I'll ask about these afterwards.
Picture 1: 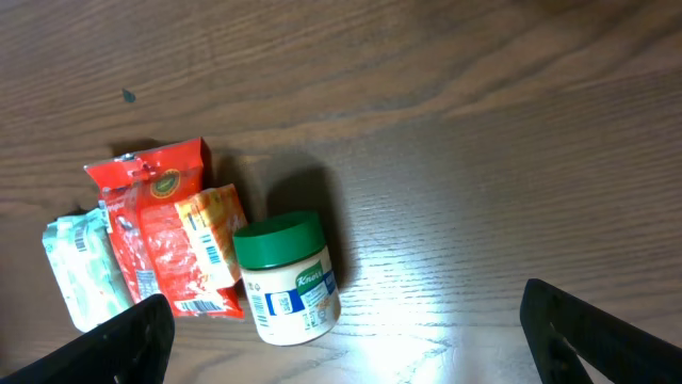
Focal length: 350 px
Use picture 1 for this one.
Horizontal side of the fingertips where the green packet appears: left
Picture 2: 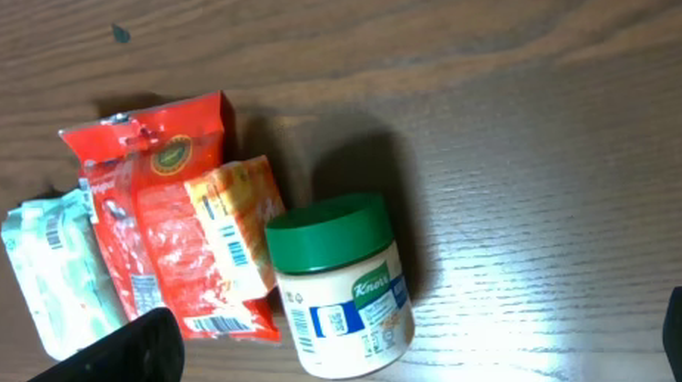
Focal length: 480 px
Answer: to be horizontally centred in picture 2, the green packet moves right.
